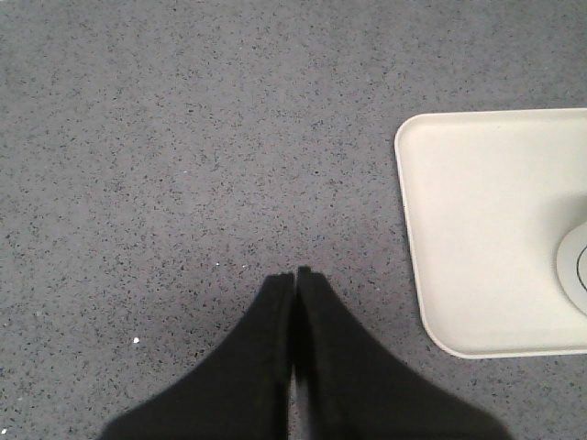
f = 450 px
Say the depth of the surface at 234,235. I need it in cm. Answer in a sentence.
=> From where the picture was taken, the surface at 234,235 is about 39.5 centimetres away.
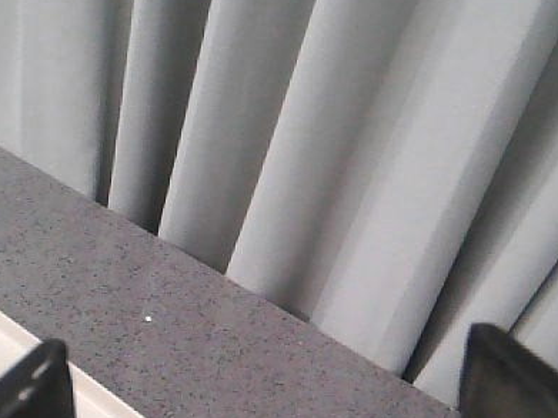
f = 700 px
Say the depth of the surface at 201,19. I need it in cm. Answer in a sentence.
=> From where the picture was taken, the surface at 201,19 is about 64.1 centimetres away.
